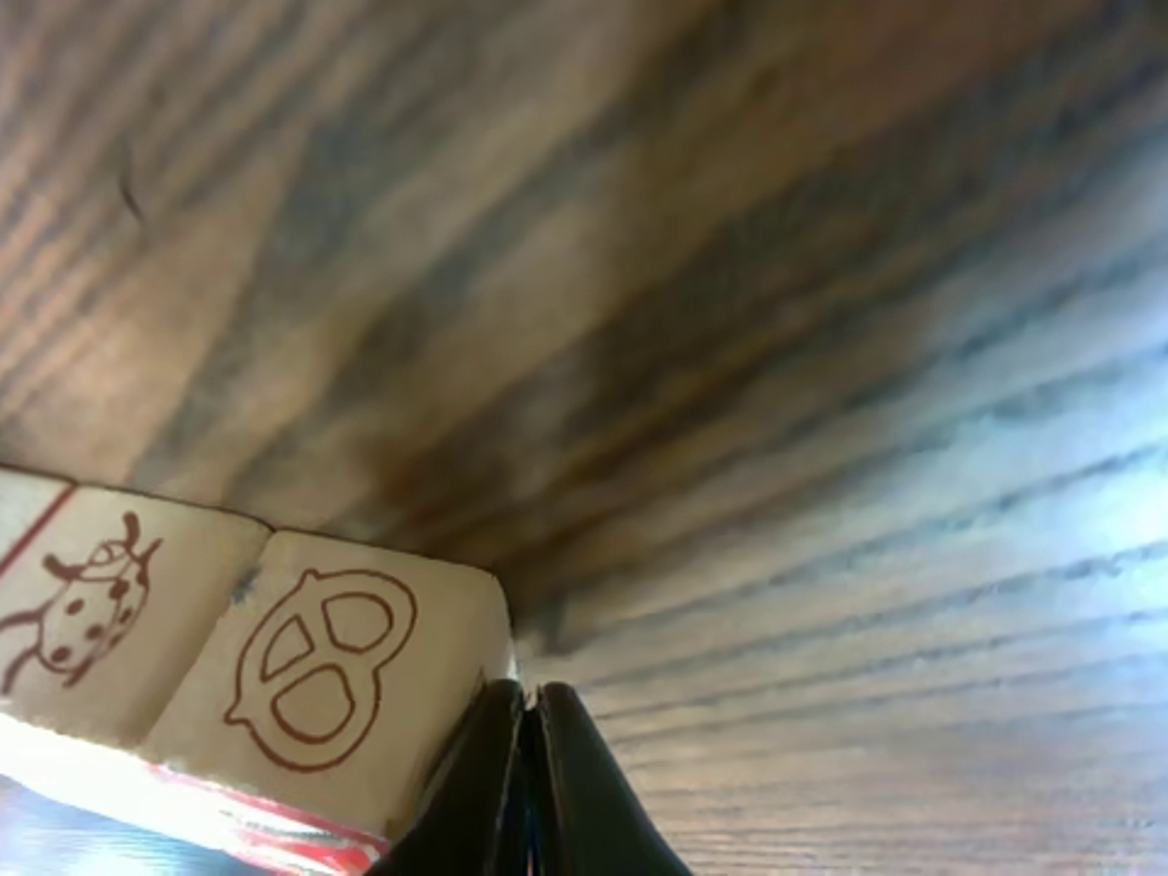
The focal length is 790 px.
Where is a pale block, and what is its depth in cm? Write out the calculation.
Pixel: (356, 646)
Opposite edges: (268, 799), (415, 558)
Size in pixels = √((415 - 268)² + (799 - 558)²) = 282 px
Actual size ≈ 3.0 cm
Distance from the camera = focal length × actual size / size in pixels = 790 × 3.0 / 282 = 8.4 cm
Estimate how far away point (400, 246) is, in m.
0.064
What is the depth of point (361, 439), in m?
0.083
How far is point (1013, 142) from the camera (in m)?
0.046
